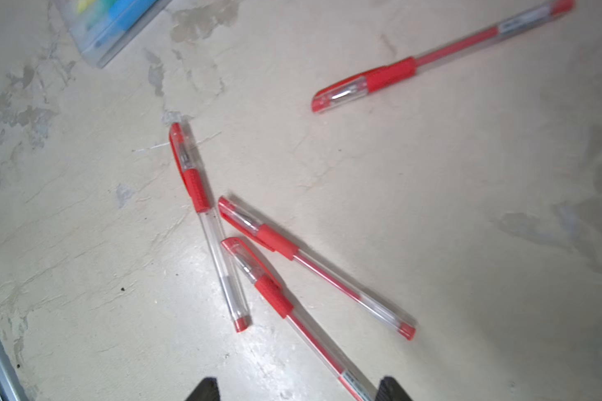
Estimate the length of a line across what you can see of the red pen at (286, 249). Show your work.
True size ≈ 15.0 cm
Edges: (218, 203), (414, 334)
Apparent size = √((414 − 218)² + (334 − 203)²) = 236 px
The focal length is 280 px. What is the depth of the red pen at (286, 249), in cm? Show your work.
Depth = focal length × true size ÷ apparent size = 280 × 15.0 ÷ 236 = 17.8 cm
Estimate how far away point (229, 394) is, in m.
0.198
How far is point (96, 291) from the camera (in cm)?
22.8
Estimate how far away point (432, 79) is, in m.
0.174
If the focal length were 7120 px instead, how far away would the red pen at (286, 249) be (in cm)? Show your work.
Depth = focal length × true size ÷ apparent size = 7120 × 15.0 ÷ 236 = 452.5 cm
